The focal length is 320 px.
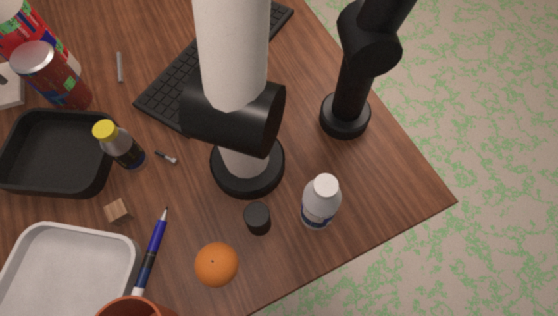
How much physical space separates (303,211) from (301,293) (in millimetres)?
688

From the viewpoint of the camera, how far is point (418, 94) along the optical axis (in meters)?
1.358

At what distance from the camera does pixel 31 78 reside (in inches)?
19.35

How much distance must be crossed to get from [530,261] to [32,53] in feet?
4.690

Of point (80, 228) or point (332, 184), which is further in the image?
point (80, 228)

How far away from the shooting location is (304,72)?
0.623m

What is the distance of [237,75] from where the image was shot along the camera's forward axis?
12.20 inches

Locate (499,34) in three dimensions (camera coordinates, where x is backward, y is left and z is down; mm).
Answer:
(-1494, -1021, -572)

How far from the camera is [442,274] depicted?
1.053 m

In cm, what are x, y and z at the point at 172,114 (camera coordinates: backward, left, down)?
(-56.7, 18.7, -7.6)

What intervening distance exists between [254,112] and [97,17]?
1.869ft

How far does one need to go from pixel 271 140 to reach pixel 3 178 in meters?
0.462

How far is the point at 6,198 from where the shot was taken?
0.523 meters

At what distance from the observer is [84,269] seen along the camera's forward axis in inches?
18.53

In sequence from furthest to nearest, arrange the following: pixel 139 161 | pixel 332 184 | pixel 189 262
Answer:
pixel 139 161 → pixel 189 262 → pixel 332 184

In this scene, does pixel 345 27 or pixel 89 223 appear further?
pixel 89 223

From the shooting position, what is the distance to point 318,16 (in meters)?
1.560

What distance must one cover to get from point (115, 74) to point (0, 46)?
0.559 ft

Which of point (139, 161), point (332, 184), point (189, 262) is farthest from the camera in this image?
point (139, 161)

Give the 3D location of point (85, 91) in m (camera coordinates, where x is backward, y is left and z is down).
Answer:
(-0.577, 0.346, -0.120)

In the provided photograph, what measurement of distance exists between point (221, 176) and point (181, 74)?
233 mm

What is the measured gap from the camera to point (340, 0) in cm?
160.7
